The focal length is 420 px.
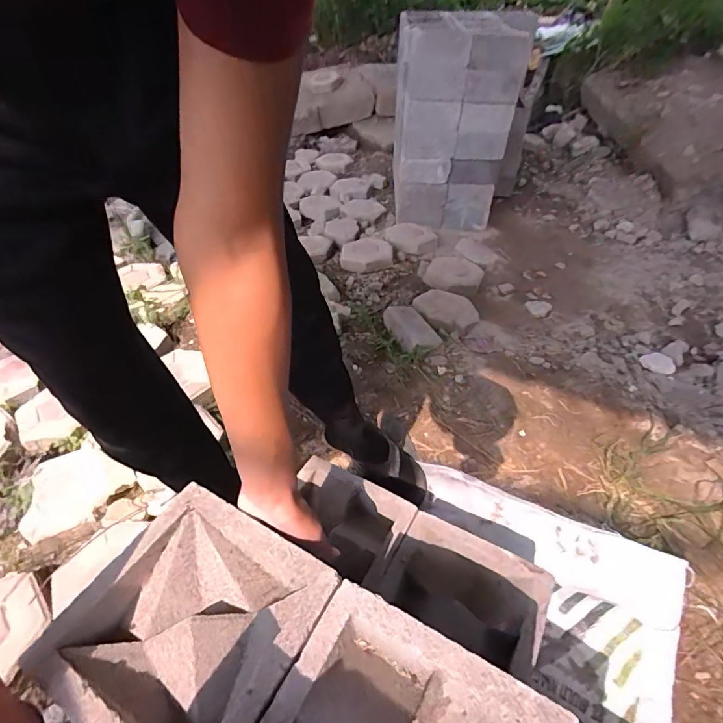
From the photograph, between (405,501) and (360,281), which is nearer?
(405,501)

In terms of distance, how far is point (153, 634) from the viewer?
38.4 cm

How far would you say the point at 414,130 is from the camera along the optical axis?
165.3 cm

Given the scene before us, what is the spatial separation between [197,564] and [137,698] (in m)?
0.113

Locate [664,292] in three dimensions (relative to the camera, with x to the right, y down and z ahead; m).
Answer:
(1.145, -0.259, 1.645)

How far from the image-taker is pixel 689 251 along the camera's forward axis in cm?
178.8

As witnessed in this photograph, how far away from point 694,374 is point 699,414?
265mm

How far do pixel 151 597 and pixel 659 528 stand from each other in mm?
894

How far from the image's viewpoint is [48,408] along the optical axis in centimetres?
100.5

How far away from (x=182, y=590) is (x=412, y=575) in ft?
1.017

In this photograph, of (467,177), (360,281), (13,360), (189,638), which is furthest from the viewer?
(467,177)

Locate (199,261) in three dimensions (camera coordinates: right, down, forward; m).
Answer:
(-0.121, -0.074, 0.312)

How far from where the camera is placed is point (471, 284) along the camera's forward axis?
1580 millimetres

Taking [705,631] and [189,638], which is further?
[705,631]

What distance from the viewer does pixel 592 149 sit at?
7.633 ft

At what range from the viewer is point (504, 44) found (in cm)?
146.8

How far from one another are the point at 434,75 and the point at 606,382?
1205mm

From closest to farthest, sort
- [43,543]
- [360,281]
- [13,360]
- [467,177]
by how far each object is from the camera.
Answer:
[43,543], [13,360], [360,281], [467,177]

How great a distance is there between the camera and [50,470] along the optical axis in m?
0.900

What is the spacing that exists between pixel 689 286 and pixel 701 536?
114.0 centimetres

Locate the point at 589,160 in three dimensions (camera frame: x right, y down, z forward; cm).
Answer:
(120.7, -106.3, 231.5)

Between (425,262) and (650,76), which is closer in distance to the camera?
(425,262)

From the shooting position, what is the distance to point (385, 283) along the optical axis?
1.551 m
